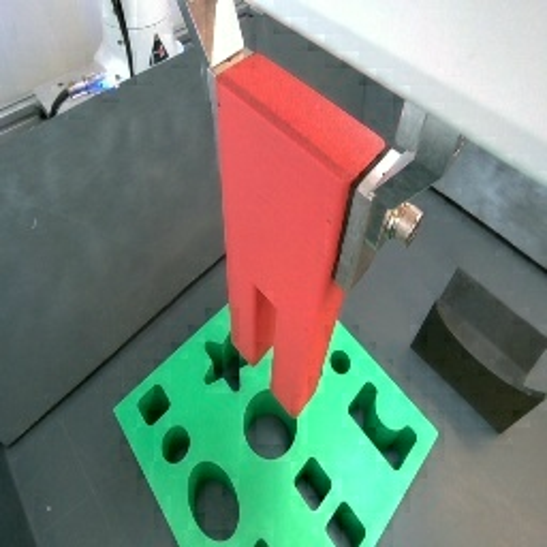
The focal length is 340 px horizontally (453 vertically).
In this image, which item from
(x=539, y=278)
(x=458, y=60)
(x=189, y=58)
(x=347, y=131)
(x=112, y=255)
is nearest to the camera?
(x=458, y=60)

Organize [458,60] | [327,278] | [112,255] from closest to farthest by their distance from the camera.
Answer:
[458,60], [327,278], [112,255]

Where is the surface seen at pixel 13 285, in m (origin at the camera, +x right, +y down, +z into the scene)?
(-0.260, 0.007, 0.340)

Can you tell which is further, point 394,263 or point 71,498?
point 394,263

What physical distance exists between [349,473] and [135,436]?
20.3 centimetres

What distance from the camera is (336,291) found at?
0.155 meters

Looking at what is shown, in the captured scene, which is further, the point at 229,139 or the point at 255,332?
the point at 255,332

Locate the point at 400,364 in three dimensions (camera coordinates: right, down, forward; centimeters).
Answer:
(16.7, 8.3, 41.6)

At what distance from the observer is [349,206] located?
0.387 ft

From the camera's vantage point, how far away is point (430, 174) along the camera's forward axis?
96mm

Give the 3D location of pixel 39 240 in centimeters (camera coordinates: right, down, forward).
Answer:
(-24.3, -2.8, 35.4)

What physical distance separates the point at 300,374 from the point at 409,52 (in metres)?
0.147

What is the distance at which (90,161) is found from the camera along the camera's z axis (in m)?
0.383

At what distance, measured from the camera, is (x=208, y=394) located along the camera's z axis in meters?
0.339

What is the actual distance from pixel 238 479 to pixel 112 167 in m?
0.300

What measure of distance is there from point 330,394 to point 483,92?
0.304 meters

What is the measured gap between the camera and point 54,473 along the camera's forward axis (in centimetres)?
34.6

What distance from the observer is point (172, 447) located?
13.27 inches

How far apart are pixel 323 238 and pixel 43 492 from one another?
0.370m

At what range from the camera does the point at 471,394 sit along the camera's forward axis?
38.6 centimetres

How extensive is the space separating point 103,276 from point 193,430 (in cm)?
18.4

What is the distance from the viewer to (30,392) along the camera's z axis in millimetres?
357

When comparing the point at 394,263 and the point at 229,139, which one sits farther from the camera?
the point at 394,263
